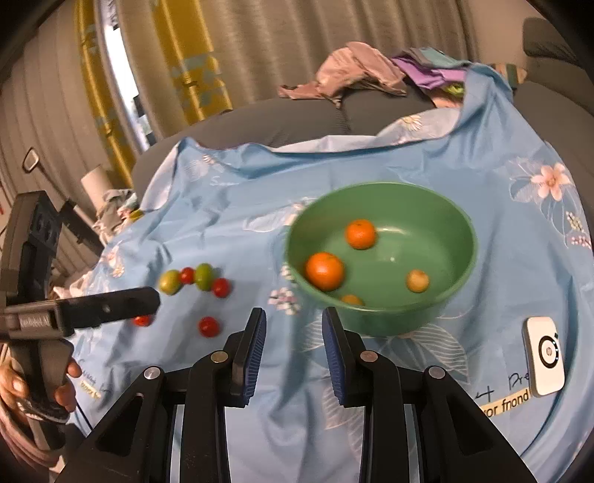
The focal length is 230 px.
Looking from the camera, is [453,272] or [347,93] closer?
[453,272]

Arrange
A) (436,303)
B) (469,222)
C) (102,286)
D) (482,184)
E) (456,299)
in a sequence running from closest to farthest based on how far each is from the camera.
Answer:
(436,303)
(469,222)
(456,299)
(482,184)
(102,286)

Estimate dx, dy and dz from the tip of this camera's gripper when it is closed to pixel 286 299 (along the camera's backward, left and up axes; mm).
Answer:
(-110, 11, -11)

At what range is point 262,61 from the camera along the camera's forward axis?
29.40 inches

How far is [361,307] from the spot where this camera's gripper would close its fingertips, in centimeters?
5.6

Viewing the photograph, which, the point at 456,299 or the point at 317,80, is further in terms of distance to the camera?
the point at 317,80

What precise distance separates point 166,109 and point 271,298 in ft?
3.667

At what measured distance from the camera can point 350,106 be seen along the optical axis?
1.724 feet

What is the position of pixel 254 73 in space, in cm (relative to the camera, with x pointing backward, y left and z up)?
(-77.6, 18.3, 80.9)

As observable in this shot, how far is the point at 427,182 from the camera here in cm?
40.7

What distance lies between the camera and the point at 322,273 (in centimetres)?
25.6

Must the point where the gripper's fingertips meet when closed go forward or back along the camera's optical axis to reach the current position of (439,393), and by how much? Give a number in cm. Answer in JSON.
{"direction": "back", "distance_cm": 7.6}

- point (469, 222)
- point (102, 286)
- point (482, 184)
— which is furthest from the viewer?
point (102, 286)

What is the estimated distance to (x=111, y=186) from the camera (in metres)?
0.949

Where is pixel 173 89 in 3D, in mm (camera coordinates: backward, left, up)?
(-781, 600, 809)

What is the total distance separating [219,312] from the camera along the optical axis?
0.290 m

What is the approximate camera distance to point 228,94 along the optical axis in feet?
2.843

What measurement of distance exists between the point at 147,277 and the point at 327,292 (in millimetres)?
320

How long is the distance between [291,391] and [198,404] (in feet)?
0.496

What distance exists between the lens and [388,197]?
0.290 m

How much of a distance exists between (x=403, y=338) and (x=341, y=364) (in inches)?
6.33

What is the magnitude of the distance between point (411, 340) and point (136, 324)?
38.9 centimetres

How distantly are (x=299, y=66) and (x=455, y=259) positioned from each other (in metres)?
1.007

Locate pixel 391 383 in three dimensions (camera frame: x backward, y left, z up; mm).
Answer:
(-62, -32, -43)

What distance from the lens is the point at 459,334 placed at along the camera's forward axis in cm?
18.1

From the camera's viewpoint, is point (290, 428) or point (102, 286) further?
point (102, 286)

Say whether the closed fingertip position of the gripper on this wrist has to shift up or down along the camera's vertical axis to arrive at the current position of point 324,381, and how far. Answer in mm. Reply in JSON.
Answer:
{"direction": "down", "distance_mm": 82}
